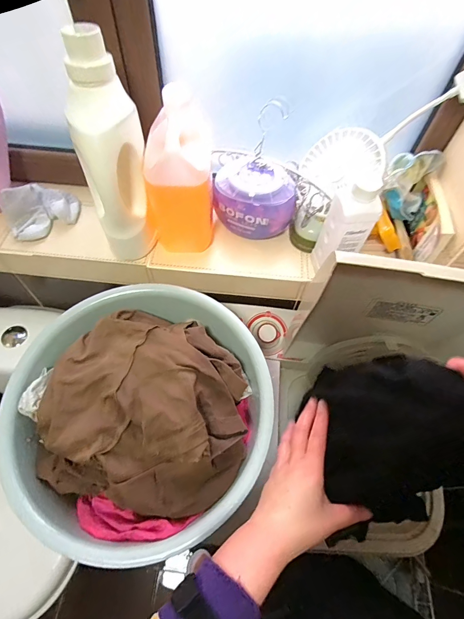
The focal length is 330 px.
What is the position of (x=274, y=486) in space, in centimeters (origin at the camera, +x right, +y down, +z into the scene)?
(4.7, 19.4, 35.7)

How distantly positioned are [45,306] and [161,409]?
52.6 cm

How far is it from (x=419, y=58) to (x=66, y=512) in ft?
3.197

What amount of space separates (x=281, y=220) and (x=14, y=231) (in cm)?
51.9

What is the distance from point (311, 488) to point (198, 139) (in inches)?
19.83

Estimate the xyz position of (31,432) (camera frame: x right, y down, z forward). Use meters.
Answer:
(-0.299, 0.183, 0.482)

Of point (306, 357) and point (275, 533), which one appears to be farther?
point (306, 357)

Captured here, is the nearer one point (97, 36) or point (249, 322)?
point (97, 36)

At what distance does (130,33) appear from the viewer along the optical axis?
49.4 cm

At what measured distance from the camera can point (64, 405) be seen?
433mm

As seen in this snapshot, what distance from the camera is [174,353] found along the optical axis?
1.527 ft

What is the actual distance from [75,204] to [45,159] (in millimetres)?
133

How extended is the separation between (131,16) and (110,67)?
0.100 meters

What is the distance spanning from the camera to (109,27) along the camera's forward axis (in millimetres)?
480

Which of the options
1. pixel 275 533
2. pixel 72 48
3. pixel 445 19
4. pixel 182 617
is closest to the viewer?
pixel 182 617

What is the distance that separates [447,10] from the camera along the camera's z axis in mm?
557

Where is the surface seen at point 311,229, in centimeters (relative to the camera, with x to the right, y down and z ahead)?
(15.9, -16.1, 66.4)

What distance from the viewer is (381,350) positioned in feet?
1.790

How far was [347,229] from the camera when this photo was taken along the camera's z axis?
522 mm

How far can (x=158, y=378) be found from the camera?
0.454m

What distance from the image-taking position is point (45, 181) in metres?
0.722

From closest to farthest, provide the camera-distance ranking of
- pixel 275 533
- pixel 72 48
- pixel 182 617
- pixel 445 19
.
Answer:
1. pixel 182 617
2. pixel 275 533
3. pixel 72 48
4. pixel 445 19

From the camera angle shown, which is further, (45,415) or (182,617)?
(45,415)
